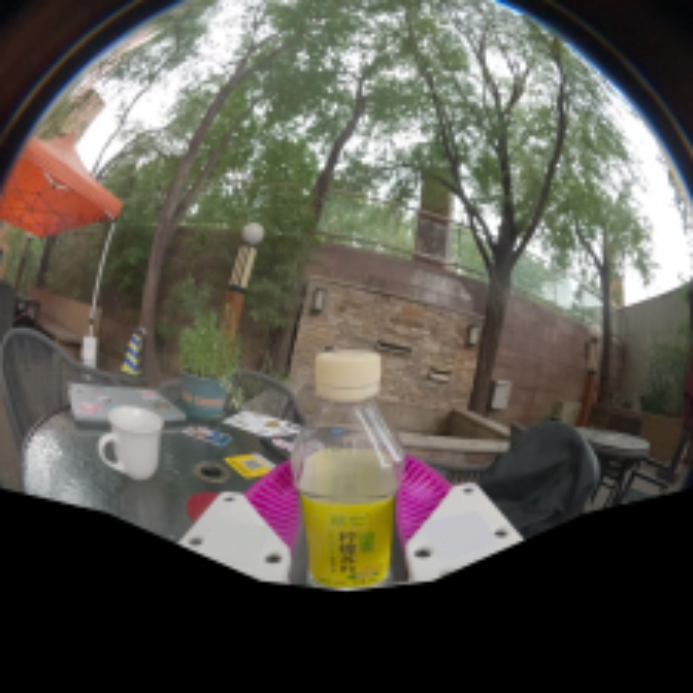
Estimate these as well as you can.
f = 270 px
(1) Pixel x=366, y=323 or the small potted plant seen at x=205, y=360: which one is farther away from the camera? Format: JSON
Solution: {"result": "pixel x=366, y=323"}
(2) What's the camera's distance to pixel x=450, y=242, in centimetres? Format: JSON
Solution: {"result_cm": 352}
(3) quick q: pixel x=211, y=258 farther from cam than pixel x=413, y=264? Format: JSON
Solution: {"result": false}
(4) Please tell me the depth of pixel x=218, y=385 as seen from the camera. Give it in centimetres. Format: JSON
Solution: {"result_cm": 63}
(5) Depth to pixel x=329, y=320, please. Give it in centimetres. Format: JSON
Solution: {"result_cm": 328}
